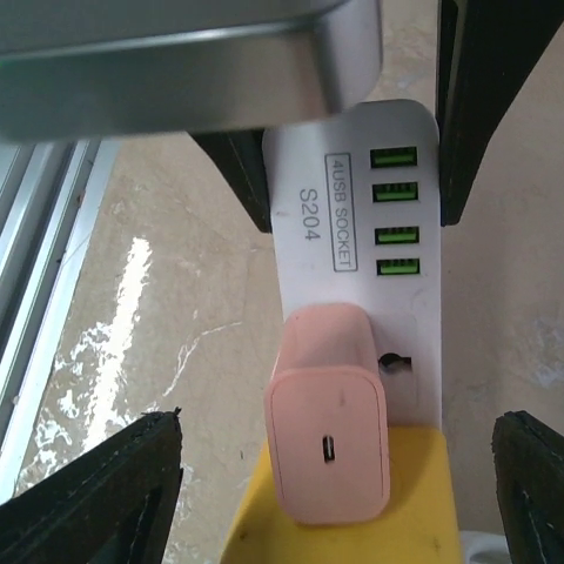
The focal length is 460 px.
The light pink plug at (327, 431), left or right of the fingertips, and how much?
left by 0.2 cm
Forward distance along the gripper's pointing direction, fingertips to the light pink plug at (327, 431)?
about 0.9 cm
